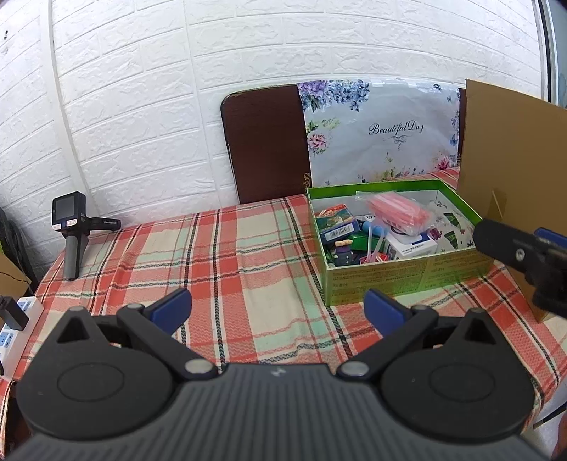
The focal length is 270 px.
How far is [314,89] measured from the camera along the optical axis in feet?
1.636

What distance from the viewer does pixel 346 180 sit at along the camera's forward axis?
0.620 metres

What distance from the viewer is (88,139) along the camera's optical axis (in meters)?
0.468

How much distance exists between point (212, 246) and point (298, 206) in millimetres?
198

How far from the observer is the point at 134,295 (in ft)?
1.225

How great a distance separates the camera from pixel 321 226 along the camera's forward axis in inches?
15.17

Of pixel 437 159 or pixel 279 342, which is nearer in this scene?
pixel 279 342

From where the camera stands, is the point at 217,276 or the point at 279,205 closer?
the point at 217,276

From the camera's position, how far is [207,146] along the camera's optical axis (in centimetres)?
54.2

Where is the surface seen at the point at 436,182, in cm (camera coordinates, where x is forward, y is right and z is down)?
(44.8, 31.4, -9.2)

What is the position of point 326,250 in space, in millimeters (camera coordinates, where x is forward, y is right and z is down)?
(356, 68, 29)

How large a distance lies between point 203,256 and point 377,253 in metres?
0.289

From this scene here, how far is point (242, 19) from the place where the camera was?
1.354 feet

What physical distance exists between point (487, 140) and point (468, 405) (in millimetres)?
488

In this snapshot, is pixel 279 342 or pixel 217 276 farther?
pixel 217 276

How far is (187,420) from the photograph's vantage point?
0.138 feet

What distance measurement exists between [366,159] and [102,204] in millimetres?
658
